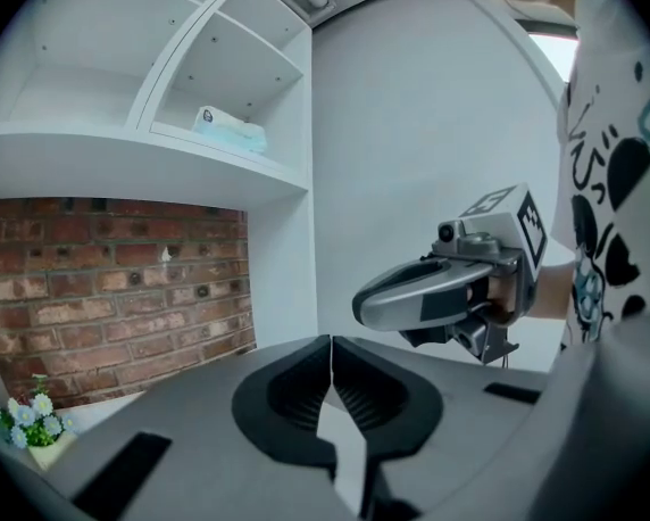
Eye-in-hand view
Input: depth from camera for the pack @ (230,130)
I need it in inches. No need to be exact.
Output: The depth is 8 inches.
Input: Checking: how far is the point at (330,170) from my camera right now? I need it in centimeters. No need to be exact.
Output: It's roughly 67 centimeters from the lens.
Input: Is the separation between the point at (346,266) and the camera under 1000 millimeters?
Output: yes
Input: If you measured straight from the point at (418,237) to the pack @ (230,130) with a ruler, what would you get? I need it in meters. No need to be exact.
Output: I'd say 0.55 meters.
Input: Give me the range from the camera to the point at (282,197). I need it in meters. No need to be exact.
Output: I'd say 0.37 meters.
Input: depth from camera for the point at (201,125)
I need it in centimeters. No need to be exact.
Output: The camera is 17 centimeters from the point at (201,125).
